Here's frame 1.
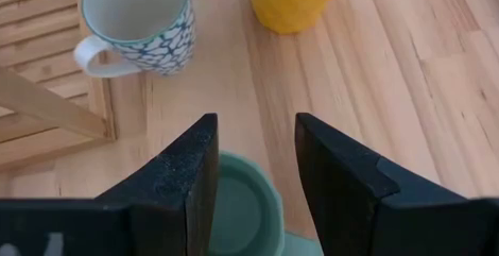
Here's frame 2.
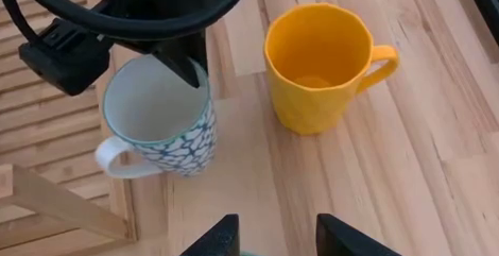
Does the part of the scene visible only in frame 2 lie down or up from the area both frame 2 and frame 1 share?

up

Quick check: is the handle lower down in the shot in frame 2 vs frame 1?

yes

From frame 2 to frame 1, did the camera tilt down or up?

down

